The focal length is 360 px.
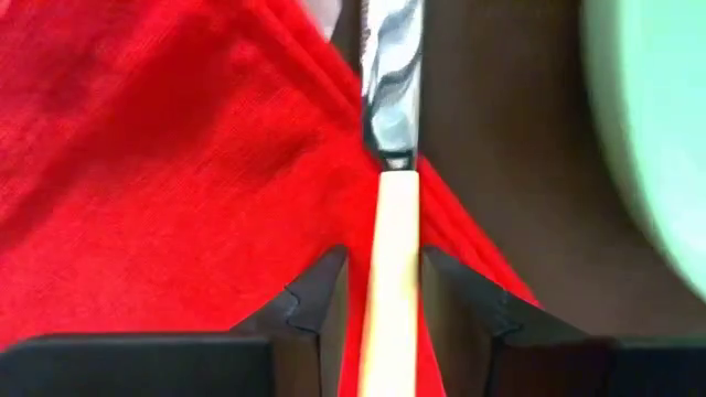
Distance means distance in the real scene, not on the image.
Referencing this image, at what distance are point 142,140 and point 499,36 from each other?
10.1 centimetres

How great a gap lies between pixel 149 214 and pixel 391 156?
0.222 feet

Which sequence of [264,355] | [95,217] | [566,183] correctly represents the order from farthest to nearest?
[566,183] → [95,217] → [264,355]

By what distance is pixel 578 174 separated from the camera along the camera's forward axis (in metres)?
0.123

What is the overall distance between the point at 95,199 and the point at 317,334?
74mm

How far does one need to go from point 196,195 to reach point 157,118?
0.022m

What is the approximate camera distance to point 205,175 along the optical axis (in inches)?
3.79

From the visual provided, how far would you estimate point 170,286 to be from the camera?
0.103m

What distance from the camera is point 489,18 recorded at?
0.099 meters

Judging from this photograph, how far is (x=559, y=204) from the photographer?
125 millimetres

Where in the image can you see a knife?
(393,210)

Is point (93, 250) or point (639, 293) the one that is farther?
point (639, 293)

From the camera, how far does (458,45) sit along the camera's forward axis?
10.0 centimetres

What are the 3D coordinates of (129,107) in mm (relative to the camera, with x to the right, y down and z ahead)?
(-56, -23, 87)

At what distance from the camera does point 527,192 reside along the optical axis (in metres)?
0.121

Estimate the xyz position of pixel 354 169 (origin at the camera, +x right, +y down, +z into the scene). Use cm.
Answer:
(0.0, -0.9, 10.1)

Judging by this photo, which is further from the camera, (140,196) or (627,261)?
(627,261)

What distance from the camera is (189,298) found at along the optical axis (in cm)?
10.6
